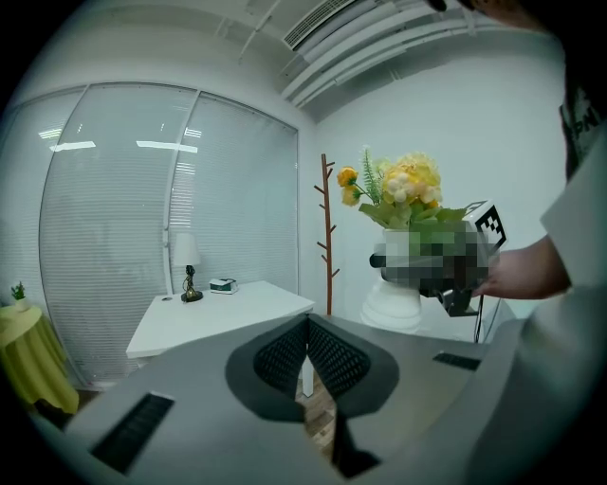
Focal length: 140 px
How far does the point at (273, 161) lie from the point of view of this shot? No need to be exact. approx. 120 cm
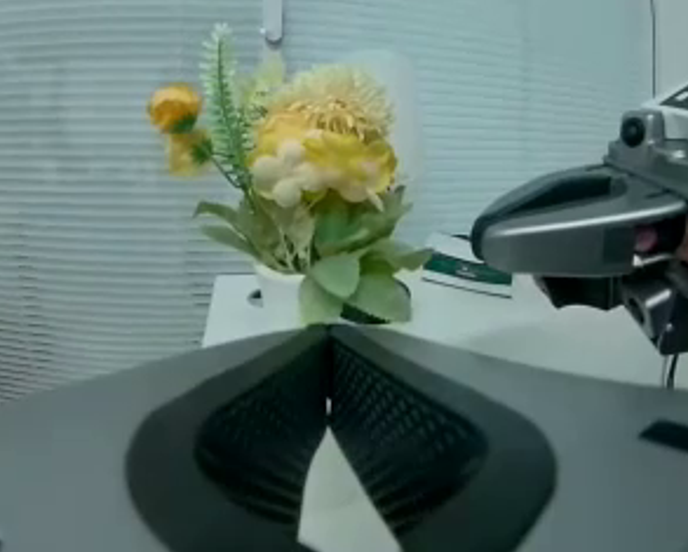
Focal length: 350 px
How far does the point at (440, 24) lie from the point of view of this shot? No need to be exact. approx. 55 cm
